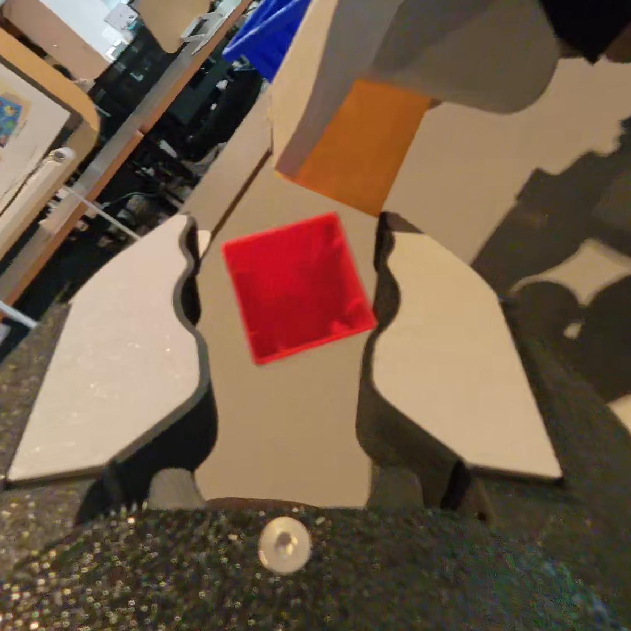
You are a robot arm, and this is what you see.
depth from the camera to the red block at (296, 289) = 129 millimeters
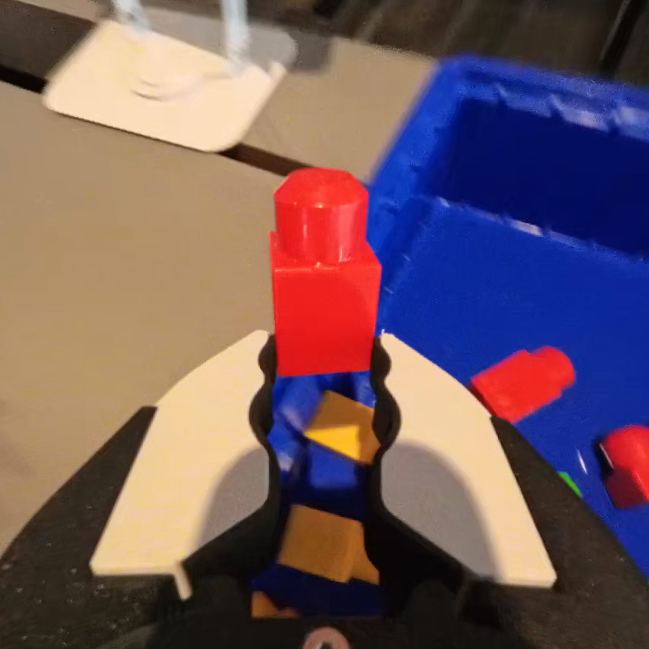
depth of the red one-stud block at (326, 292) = 122 millimeters
